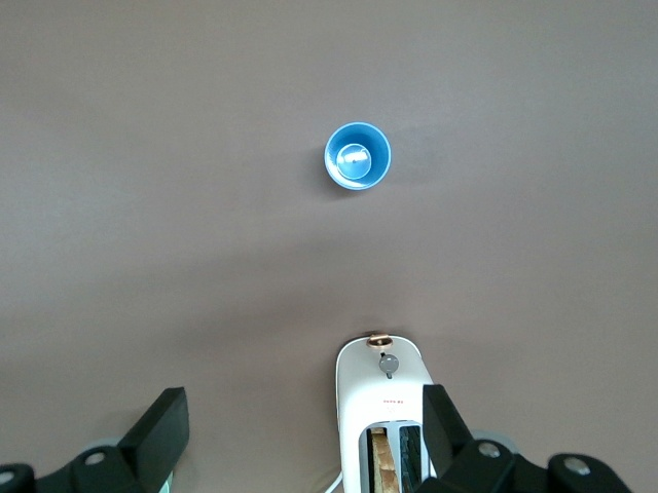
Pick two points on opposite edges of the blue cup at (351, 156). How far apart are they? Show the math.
Real span ≈ 8.6 cm
Opposite edges: (325, 156), (390, 156)
Span in pixels = 390 - 325 = 65 px
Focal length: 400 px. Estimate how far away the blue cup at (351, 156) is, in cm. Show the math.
Depth = focal length · real span / span in pixels = 400 · 8.6 / 65 = 52.9 cm
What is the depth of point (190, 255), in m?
0.626
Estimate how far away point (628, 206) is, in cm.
59.9
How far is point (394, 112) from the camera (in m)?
0.587
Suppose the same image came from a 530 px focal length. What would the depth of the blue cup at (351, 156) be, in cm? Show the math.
Depth = focal length · real span / span in pixels = 530 · 8.6 / 65 = 70.1 cm
